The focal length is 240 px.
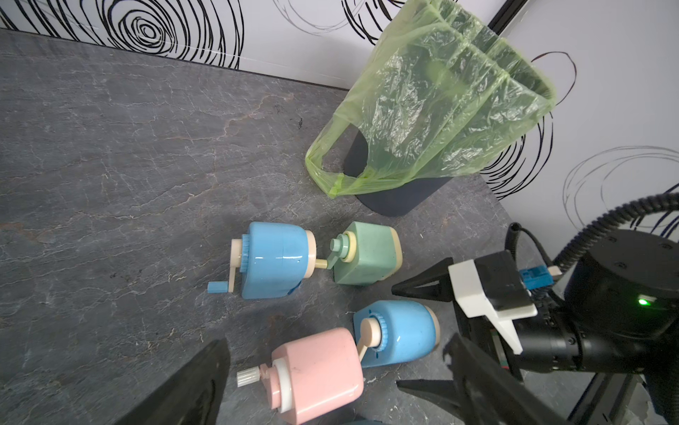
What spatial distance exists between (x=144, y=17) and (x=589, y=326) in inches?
26.32

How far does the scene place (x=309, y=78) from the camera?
568 mm

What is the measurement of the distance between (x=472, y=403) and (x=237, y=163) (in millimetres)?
359

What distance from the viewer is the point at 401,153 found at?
0.26 m

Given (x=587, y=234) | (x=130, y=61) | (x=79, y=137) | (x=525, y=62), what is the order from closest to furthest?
(x=587, y=234) < (x=79, y=137) < (x=525, y=62) < (x=130, y=61)

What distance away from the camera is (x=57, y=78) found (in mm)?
304

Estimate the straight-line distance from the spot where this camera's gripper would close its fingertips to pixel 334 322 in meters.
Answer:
0.21

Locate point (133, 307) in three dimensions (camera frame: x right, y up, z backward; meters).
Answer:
(-0.194, -0.082, -0.225)

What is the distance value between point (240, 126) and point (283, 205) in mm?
152

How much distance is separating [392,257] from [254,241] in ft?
0.51

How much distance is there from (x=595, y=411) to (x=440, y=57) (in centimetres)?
57.2

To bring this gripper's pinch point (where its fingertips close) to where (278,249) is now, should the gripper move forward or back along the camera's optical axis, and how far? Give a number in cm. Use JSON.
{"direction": "forward", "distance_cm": 12.7}

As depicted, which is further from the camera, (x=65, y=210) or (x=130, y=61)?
(x=130, y=61)

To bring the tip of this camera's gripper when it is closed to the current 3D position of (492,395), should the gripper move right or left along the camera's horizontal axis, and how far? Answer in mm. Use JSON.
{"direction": "right", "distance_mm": 45}

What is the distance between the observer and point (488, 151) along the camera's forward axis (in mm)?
274

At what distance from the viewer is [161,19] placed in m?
0.39

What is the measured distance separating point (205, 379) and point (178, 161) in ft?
1.03

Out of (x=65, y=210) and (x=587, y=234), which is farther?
(x=65, y=210)

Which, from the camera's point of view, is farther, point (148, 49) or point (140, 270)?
point (148, 49)

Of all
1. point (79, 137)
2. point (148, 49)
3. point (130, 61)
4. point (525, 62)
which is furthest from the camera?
point (148, 49)

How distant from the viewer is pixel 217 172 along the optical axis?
0.33m

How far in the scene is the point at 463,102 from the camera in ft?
0.77

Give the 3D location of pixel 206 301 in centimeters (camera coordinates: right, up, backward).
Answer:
(-13.8, -8.6, -25.1)

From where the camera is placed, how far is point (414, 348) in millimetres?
236

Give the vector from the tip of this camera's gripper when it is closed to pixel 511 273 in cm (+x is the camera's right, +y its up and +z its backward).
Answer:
(12.2, 1.2, -7.2)

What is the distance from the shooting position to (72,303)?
209 millimetres

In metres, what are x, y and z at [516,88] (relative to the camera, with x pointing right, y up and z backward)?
(0.169, 0.112, -0.223)
